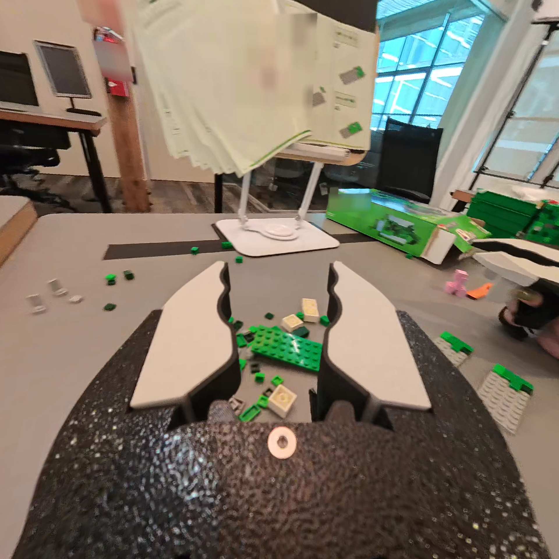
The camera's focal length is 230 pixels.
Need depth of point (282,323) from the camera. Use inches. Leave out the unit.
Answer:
10.2
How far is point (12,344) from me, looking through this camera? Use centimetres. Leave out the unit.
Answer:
19.6
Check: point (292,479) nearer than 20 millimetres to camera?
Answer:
Nope.
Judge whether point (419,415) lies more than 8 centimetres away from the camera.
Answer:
Nope.
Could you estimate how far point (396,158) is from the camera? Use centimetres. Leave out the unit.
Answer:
131.1
